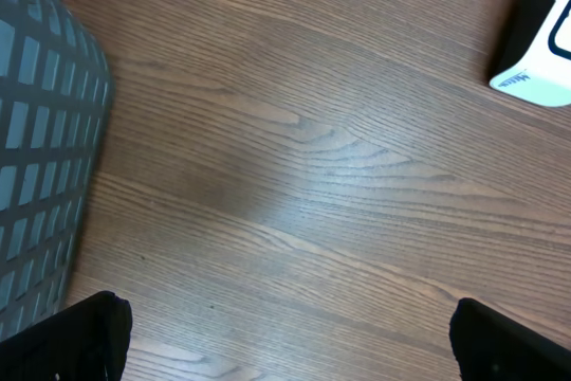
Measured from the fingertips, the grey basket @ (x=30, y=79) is 193 mm away.
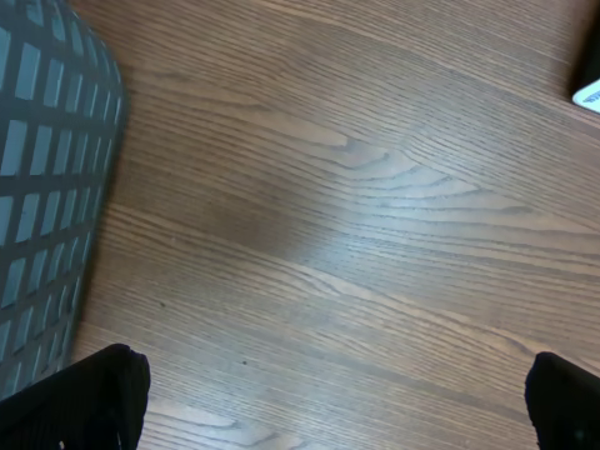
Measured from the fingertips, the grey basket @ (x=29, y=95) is 193 mm away.
